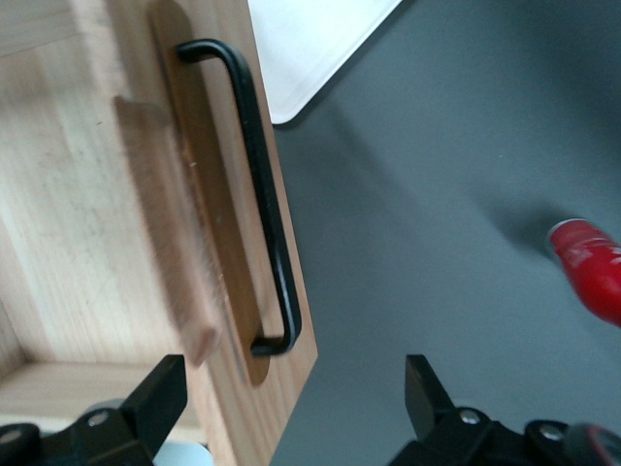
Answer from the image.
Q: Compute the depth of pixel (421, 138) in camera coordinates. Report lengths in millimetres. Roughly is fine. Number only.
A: 390
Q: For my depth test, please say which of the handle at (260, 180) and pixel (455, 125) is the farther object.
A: pixel (455, 125)
